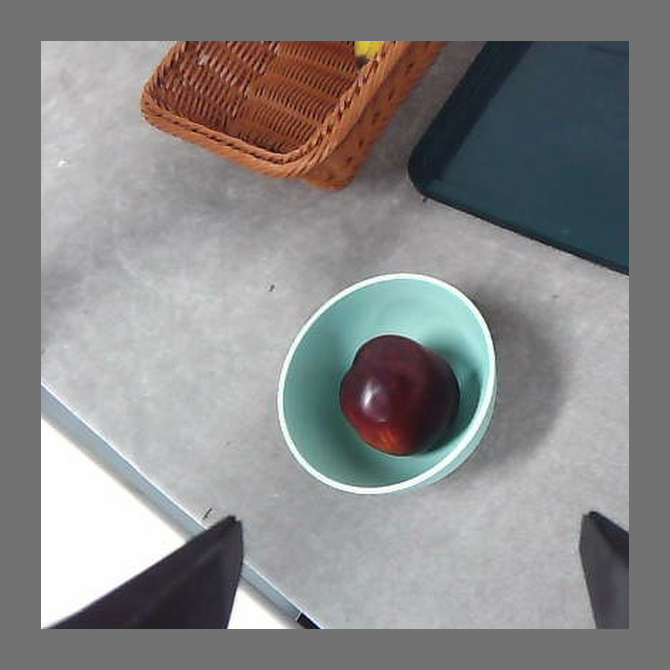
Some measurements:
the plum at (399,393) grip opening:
6.3 cm
